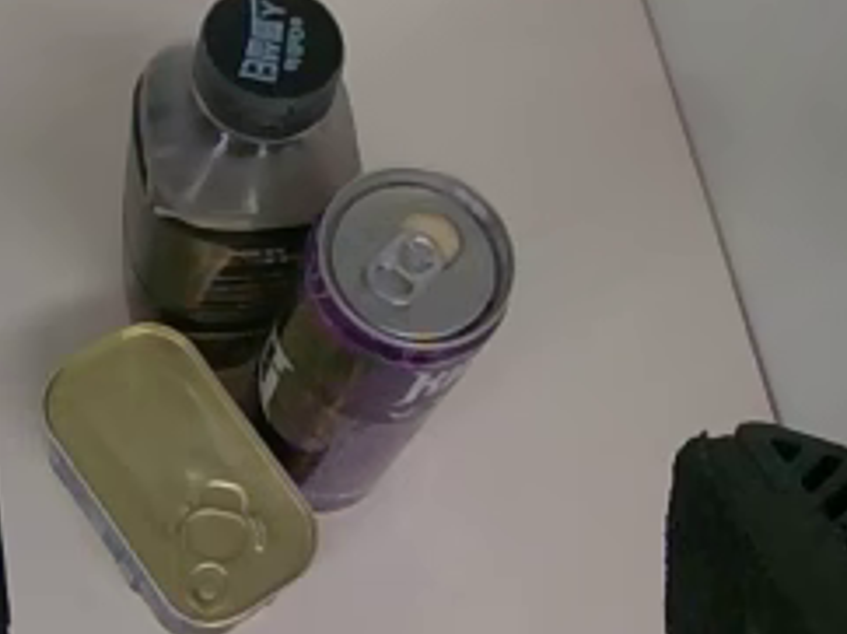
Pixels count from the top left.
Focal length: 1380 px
Q: Point to a tin, then give the depth in centimetres. Write "None" for anything that's not in the picture.
A: (180, 485), 44.1 centimetres
Q: Point to a can, then give the depth in centimetres. Write "None" for anything that's not in the picture.
A: (379, 324), 36.1 centimetres
